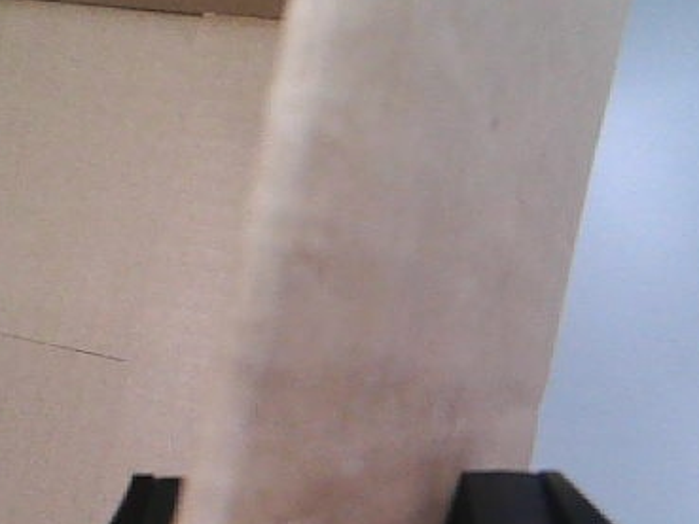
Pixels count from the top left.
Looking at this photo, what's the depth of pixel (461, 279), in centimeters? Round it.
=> 12 cm.
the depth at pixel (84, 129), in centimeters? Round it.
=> 36 cm.
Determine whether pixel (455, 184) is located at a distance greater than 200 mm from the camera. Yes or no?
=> No.
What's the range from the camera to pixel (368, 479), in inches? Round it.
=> 3 in.
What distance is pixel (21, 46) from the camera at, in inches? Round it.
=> 15 in.
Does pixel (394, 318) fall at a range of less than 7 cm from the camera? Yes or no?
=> No.
